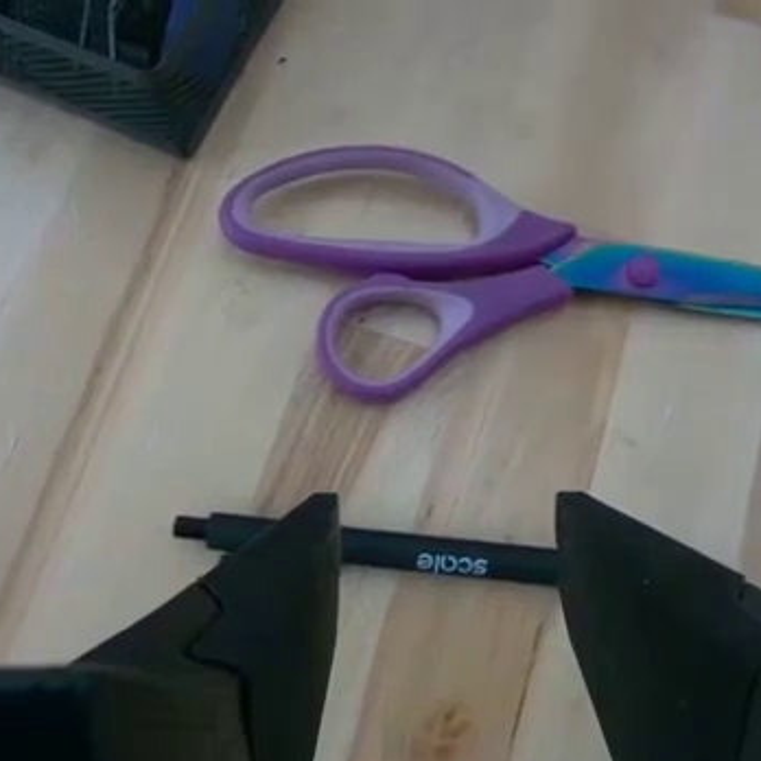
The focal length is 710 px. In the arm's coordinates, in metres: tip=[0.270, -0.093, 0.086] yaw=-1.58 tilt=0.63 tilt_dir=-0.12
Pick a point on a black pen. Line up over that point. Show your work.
Black pen: at (379, 554)
Going straight down, the gripper lands at: (394, 559)
Gap right in the image: about -0.004 m
Gap up in the image: about 0.002 m
Image right, in the arm's axes = (cos(yaw), sin(yaw)) = (cos(-1.58), sin(-1.58)) = (-0.009, -1.000)
Image up, in the arm's axes = (-sin(yaw), cos(yaw)) = (1.000, -0.009)
Move = gap right * image right + gap up * image up = -0.004 * (-0.009, -1.000) + 0.002 * (1.000, -0.009) = (0.002, 0.004) m
Goal = tip + move = (0.270, -0.093) + (0.002, 0.004) = (0.272, -0.089) m
Length of the move = sqrt(0.002^2 + 0.004^2) = 0.004 m
Lined up before moving (within 0.02 m)? 0.004 < 0.02, so yes
